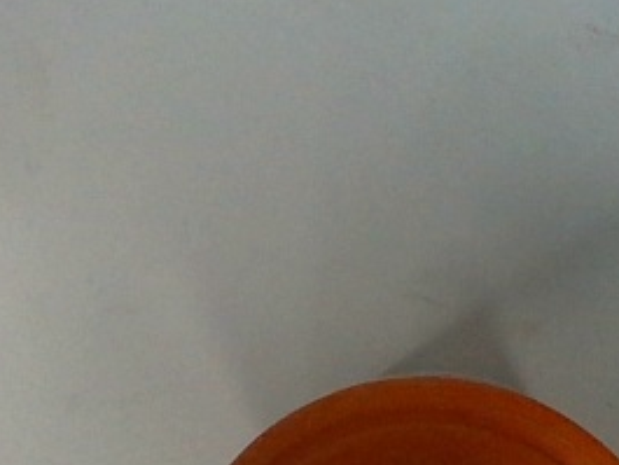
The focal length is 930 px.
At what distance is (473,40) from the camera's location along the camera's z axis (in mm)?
163

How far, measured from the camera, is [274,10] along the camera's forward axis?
173 millimetres

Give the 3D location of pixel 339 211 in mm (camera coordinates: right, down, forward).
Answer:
(5, -4, 165)

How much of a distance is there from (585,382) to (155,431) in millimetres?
76

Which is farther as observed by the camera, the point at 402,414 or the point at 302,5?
the point at 302,5

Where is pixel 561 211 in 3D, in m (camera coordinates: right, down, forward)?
(0.042, -0.003, 0.156)

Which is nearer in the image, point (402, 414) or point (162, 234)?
point (402, 414)

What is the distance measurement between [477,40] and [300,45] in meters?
0.03

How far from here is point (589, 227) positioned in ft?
0.51

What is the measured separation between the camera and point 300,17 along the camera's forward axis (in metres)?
0.17

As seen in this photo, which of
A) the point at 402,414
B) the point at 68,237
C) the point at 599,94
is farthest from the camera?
the point at 68,237

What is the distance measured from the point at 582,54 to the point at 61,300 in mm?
103

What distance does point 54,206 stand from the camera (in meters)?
0.18

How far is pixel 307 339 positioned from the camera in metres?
0.16

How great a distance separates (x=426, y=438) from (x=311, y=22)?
0.354 ft

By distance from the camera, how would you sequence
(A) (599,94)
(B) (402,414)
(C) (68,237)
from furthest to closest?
(C) (68,237) → (A) (599,94) → (B) (402,414)

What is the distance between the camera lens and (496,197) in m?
0.16

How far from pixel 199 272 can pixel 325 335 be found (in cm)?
2.6

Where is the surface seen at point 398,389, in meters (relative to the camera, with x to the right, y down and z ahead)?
(0.008, 0.014, 0.081)

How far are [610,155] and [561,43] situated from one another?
21mm

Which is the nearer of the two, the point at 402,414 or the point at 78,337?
the point at 402,414

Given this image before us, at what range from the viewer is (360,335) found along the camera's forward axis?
16.2 centimetres

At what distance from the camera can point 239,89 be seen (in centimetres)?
17.3
